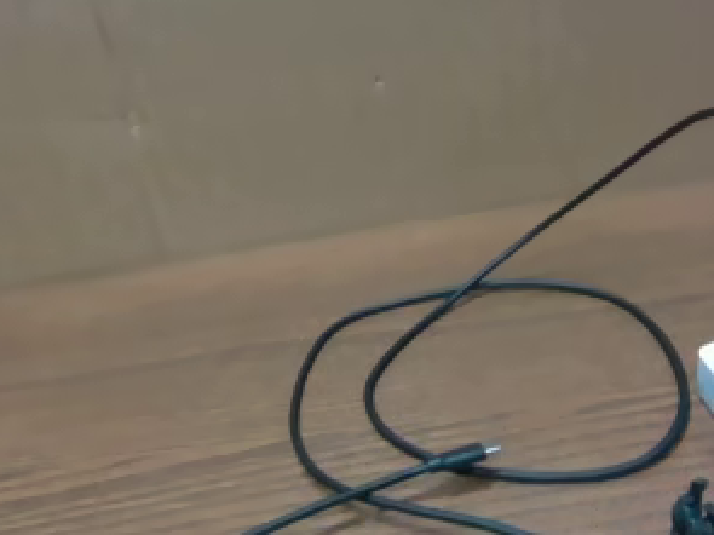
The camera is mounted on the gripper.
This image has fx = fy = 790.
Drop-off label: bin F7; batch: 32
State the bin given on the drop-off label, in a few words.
Bin F7
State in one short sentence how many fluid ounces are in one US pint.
One US pint is 16 US fluid ounces.
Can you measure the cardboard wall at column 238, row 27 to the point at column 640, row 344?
Roughly 35.0 centimeters.
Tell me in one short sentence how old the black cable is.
I can't tell the cable's age from the photo.
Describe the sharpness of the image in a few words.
Slightly blurry and soft
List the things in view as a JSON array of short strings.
["black cable", "wood-grain surface", "brown wall or panel", "white object at the right edge", "dark object in the bottom right corner"]
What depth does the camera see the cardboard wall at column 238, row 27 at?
Somewhere near 57.3 centimeters.
